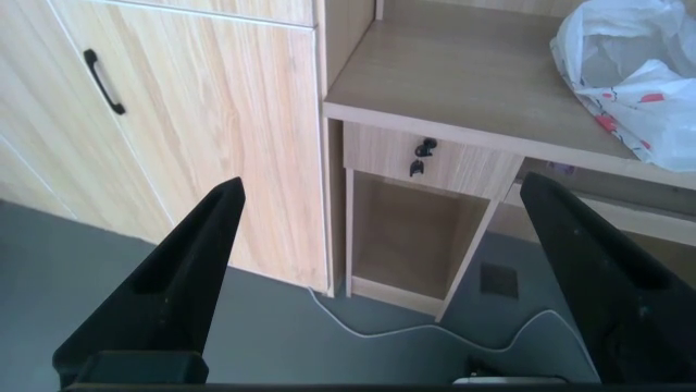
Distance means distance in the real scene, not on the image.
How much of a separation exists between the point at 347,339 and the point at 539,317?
55.9 centimetres

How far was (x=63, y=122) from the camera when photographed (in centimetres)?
79.8

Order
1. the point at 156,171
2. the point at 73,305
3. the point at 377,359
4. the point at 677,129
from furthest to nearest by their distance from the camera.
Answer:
the point at 73,305 > the point at 377,359 > the point at 156,171 > the point at 677,129

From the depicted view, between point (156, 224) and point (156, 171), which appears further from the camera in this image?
point (156, 224)

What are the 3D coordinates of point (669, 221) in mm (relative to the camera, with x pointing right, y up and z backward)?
(491, -26, -542)

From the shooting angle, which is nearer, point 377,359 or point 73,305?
point 377,359

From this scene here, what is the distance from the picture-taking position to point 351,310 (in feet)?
3.429

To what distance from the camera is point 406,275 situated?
0.986 metres

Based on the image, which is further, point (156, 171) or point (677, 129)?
point (156, 171)

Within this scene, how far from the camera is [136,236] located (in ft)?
3.935

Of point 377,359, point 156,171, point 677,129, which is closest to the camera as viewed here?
point 677,129

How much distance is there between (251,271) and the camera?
41.24 inches

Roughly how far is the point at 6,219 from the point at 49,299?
16.97 inches

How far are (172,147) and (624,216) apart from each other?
83.5cm

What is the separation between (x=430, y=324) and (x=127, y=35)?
3.159ft

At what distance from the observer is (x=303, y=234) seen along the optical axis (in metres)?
0.826

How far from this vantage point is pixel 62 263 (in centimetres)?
115.3

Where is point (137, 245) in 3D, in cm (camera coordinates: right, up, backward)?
(-71.3, -13.9, -119.0)

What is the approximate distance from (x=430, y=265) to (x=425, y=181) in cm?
45.3

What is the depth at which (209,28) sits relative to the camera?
510 mm

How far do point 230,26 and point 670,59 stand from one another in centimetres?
72.4

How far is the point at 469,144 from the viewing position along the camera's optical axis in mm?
541

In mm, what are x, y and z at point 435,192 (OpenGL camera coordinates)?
(283, 39, -1160)
